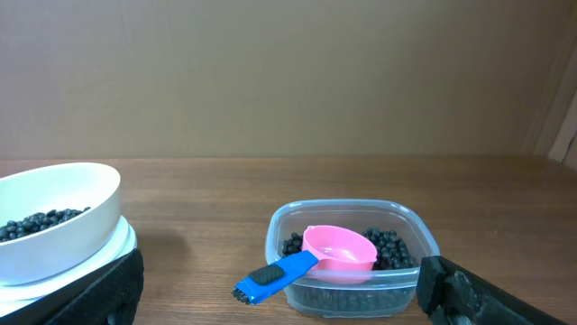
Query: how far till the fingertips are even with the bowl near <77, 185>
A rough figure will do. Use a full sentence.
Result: The bowl near <77, 185> lies ahead of the gripper tips, along the gripper axis, by 11 inches.
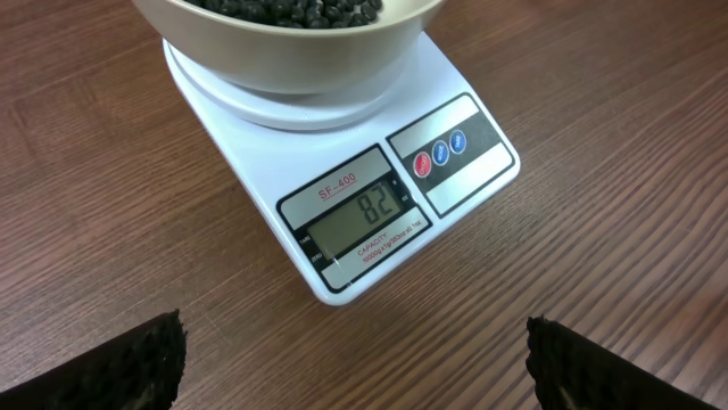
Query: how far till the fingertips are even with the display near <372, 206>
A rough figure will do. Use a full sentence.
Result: The display near <372, 206> lies ahead of the gripper tips, along the gripper axis, by 4 inches.
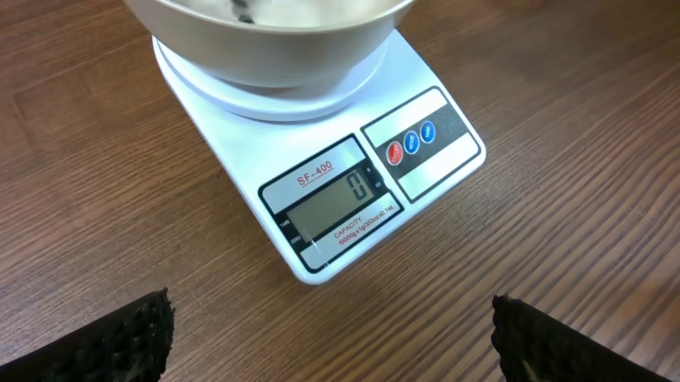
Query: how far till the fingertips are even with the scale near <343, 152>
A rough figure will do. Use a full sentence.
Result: The scale near <343, 152> lies ahead of the gripper tips, along the gripper axis, by 5 inches.
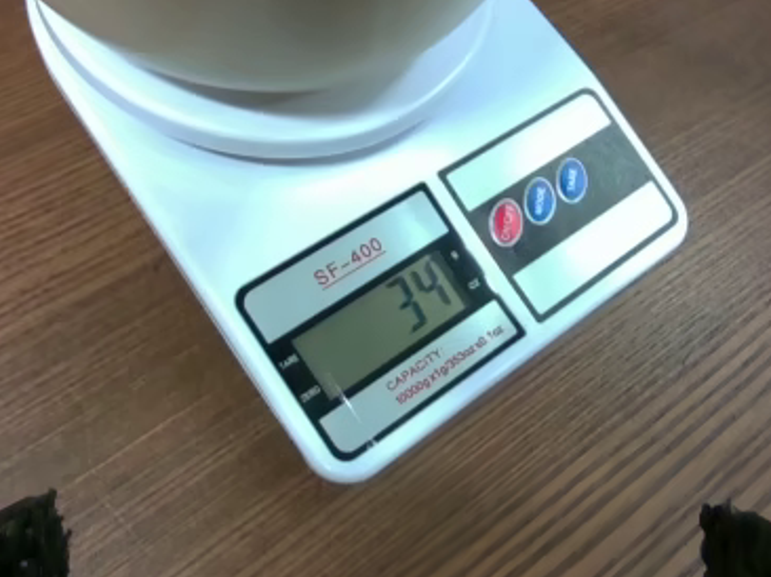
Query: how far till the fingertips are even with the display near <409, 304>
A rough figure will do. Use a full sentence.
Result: The display near <409, 304> lies ahead of the gripper tips, along the gripper axis, by 4 inches.
